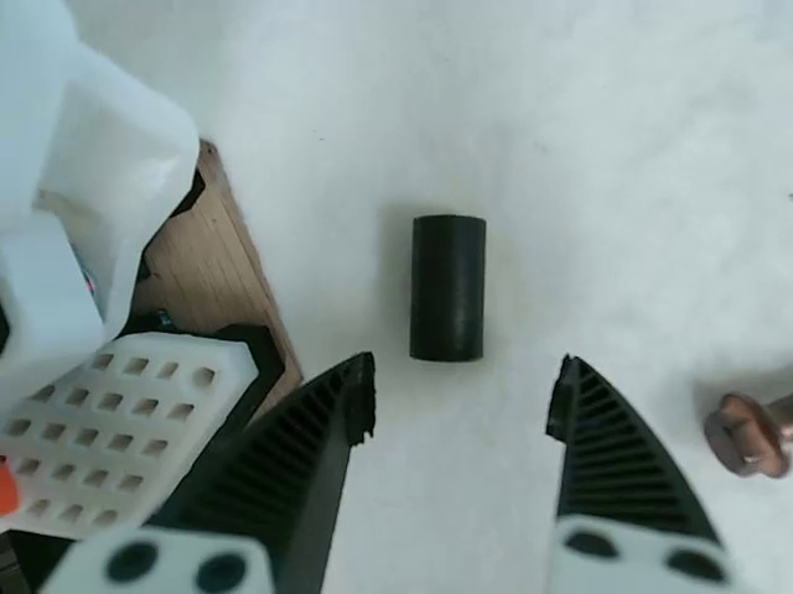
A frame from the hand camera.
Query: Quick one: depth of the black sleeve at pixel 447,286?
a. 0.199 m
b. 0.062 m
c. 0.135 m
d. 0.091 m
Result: c
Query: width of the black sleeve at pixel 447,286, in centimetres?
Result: 1.8 cm.
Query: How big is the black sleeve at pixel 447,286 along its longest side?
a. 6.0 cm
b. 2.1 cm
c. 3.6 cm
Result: c
